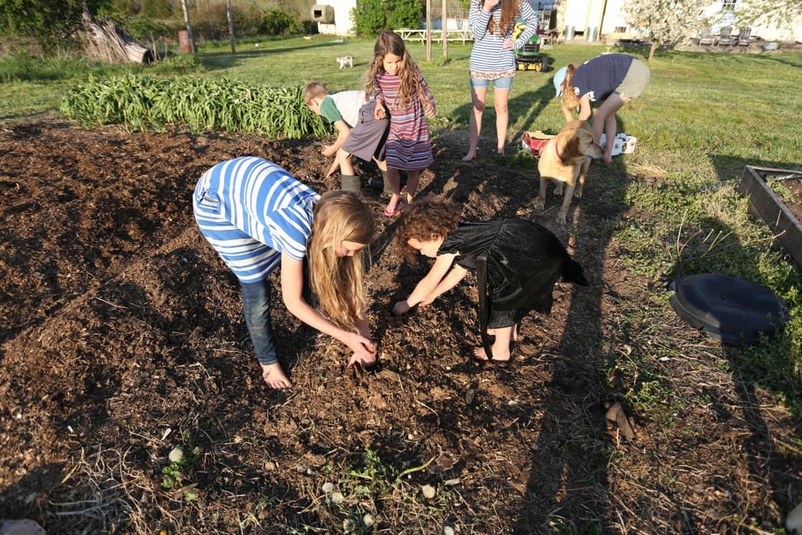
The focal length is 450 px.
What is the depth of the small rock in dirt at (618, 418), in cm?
235.4
